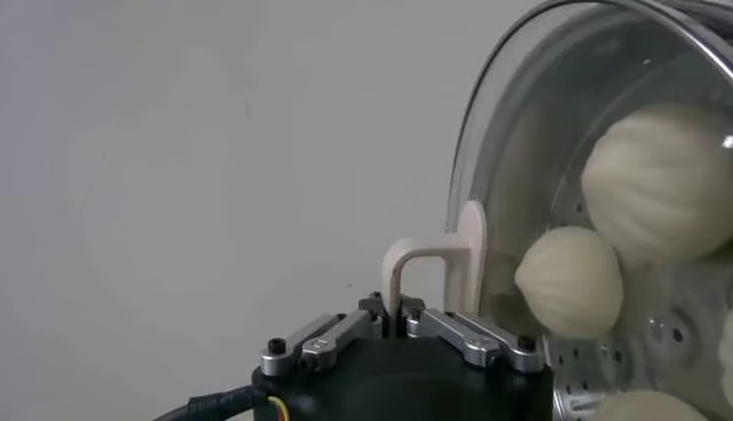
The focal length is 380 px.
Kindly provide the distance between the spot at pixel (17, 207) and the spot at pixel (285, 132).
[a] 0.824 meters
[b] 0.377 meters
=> [b]
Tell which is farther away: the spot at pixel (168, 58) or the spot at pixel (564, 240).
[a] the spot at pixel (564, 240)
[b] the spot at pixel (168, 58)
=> [b]
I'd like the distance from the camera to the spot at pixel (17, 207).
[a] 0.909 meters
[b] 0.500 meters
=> [b]
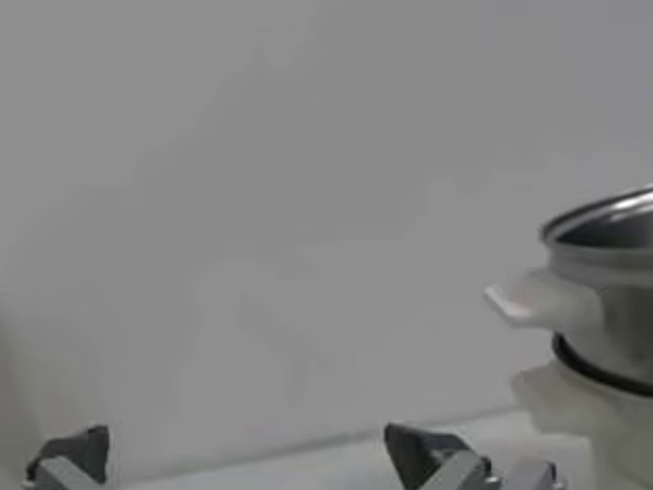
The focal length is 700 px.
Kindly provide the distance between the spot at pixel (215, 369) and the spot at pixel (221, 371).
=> 0.007 meters
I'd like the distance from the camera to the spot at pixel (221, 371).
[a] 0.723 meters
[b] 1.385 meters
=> [a]
